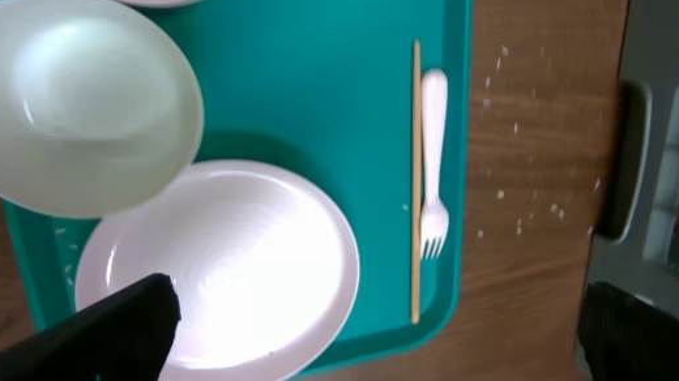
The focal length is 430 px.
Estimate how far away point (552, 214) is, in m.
0.400
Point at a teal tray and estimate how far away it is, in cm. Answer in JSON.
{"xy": [295, 42], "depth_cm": 28.7}
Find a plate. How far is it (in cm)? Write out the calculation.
Location: (243, 231)
Edge pixels: (78, 270), (358, 270)
Size in the image = 358 - 78 = 280 px
True size ≈ 18.4 cm
Depth = focal length * true size / size in the image = 430 * 18.4 / 280 = 28.3 cm
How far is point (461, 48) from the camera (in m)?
0.313
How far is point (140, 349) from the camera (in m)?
0.081
